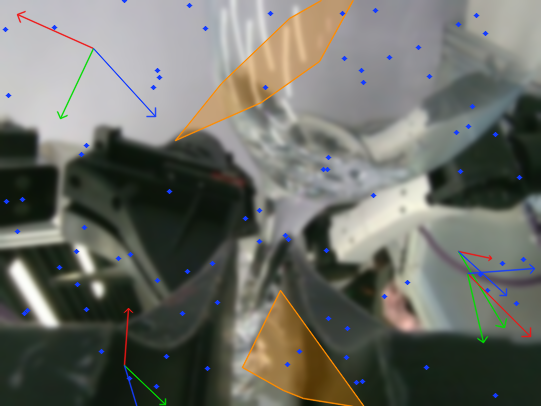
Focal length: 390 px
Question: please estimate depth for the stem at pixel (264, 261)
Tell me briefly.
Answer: Measured from the camera, the stem at pixel (264, 261) is 0.131 m away.

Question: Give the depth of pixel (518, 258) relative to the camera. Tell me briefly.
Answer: From the lens, pixel (518, 258) is about 0.503 m away.

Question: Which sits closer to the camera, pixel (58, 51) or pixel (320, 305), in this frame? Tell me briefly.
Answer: Of pixel (58, 51) and pixel (320, 305), the camera is closer to pixel (320, 305).

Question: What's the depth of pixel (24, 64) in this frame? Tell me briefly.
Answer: Measured from the camera, pixel (24, 64) is 0.594 m away.

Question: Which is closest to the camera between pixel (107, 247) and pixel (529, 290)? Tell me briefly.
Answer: Comparing pixel (107, 247) with pixel (529, 290), the nearer to the camera is pixel (107, 247).

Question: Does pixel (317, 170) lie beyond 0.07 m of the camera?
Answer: Yes

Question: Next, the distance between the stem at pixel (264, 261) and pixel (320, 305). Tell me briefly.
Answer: The vector from the stem at pixel (264, 261) to pixel (320, 305) has a length of 0.046 m.

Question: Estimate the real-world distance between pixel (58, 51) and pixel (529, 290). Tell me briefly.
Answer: The vector from pixel (58, 51) to pixel (529, 290) has a length of 0.736 m.

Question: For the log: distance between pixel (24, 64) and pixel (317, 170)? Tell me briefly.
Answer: Pixel (24, 64) and pixel (317, 170) are 0.656 m apart.

